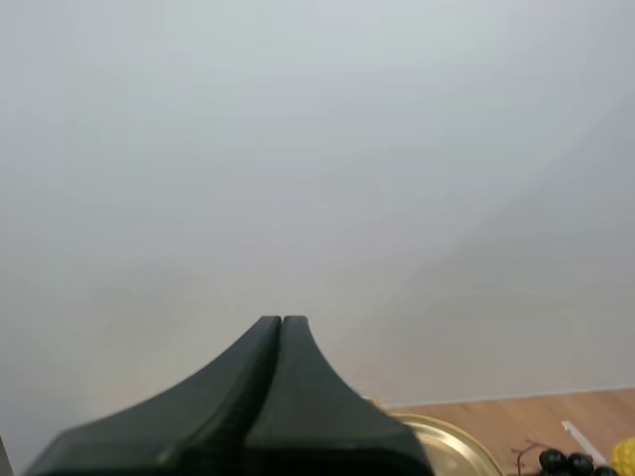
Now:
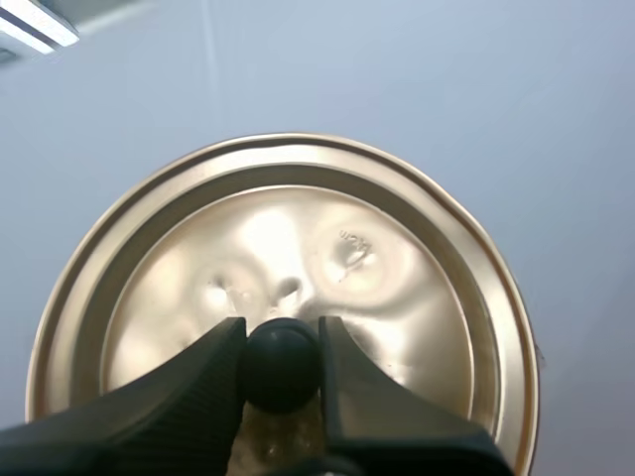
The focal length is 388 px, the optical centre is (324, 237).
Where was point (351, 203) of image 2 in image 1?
out of view
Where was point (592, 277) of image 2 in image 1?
[554, 125]
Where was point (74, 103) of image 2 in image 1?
out of view
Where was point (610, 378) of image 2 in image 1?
[537, 226]
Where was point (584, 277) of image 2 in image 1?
[547, 122]
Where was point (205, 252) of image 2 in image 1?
out of view
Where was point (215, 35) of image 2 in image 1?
out of view
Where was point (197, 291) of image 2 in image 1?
out of view
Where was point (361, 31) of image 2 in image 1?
out of view
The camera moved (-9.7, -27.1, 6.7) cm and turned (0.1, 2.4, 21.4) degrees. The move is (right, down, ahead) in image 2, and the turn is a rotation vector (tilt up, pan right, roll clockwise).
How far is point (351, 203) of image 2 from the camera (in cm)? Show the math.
In image 1: out of view, so can't triangulate
Estimated depth ~ 15.3 cm
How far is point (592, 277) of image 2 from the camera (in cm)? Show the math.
In image 1: (554, 125)
Lens distortion: small
Without the rotation = (554, 125) rotated by (-0.1, -2.4, -21.4) degrees = (478, 56)
Parallax in y = 56 - 277 = -221 px
Pixels from centre = 56 - 237 = -181 px
Depth = (focal length * move down - pixels from centre * move ahead) / parallax = (388 * (-27.1) - (-181) * 6.7) / (-221) = (-10514.8 - (-1212.7)) / (-221) = -9302.1 / (-221) = 42.1 cm
